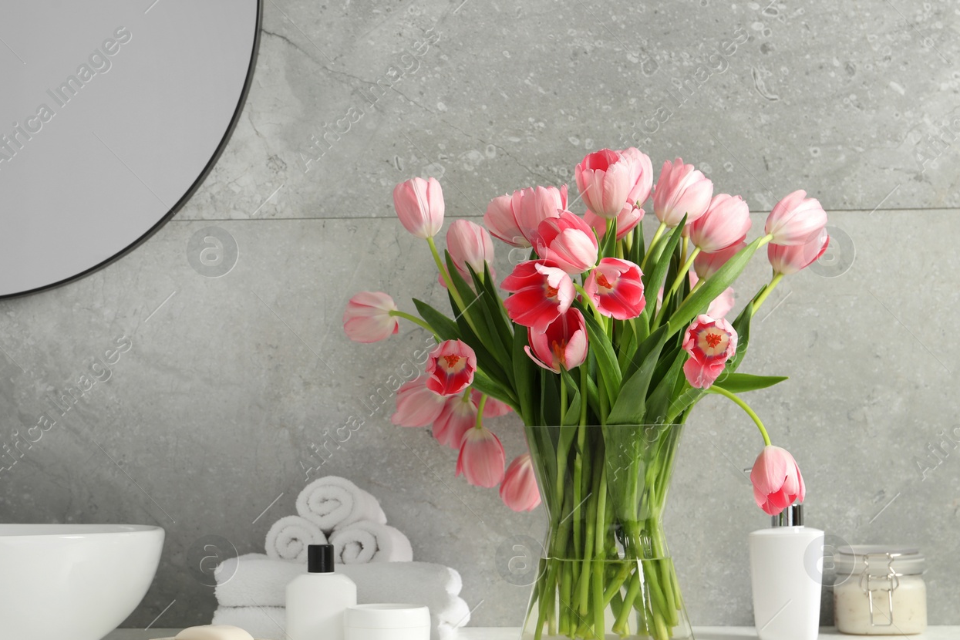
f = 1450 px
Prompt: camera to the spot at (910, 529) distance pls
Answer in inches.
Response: 64.9 in

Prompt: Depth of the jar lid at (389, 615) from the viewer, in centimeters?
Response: 137.7 cm

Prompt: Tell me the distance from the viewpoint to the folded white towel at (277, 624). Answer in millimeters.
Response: 1489 mm

